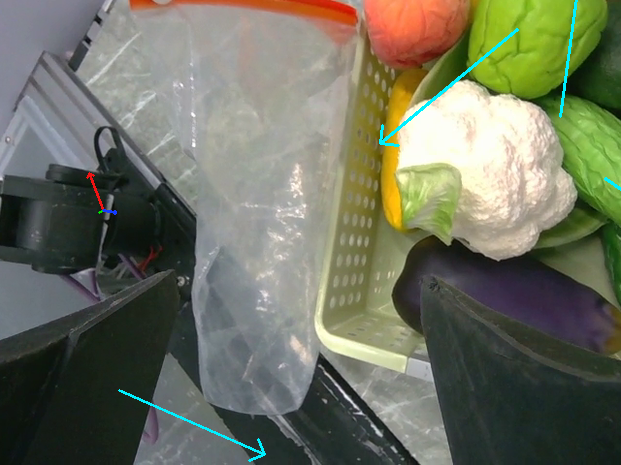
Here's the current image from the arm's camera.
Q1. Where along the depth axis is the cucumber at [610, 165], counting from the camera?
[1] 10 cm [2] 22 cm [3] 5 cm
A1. [2]

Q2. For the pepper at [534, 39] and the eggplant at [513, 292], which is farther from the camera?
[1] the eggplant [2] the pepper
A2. [1]

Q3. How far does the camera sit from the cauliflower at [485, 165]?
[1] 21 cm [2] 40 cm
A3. [1]

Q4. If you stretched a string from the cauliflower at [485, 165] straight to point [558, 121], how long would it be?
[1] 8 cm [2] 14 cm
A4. [1]

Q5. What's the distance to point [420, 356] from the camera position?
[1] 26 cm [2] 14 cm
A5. [1]

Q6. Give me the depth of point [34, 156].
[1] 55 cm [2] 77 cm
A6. [1]

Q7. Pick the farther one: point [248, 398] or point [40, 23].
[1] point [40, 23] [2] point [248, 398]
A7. [1]

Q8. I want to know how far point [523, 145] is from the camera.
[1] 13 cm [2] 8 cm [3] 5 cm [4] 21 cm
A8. [4]

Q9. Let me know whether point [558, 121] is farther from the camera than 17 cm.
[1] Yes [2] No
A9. [1]

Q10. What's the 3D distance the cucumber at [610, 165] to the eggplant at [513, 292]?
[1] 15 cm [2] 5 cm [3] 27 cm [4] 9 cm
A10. [4]

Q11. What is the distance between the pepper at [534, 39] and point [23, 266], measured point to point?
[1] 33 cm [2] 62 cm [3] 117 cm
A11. [2]

